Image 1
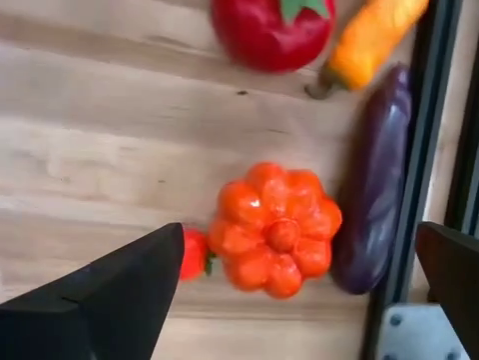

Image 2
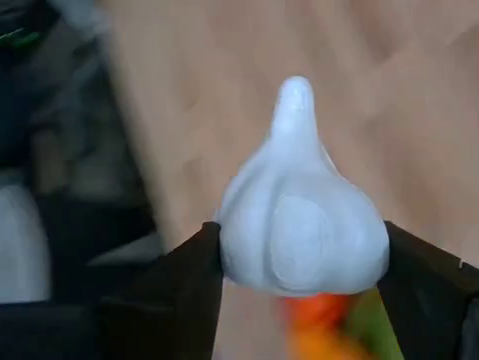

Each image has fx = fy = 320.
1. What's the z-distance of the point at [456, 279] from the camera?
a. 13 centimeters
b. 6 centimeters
b. 6 centimeters
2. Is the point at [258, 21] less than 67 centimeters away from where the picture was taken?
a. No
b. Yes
b. Yes
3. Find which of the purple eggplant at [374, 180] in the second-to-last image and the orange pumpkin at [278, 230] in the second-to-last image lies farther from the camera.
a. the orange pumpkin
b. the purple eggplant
b. the purple eggplant
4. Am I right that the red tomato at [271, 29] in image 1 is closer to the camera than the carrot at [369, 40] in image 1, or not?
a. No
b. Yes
b. Yes
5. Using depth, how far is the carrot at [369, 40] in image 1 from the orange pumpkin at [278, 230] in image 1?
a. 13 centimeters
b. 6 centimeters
a. 13 centimeters
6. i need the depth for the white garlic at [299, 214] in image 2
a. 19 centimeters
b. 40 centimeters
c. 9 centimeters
c. 9 centimeters
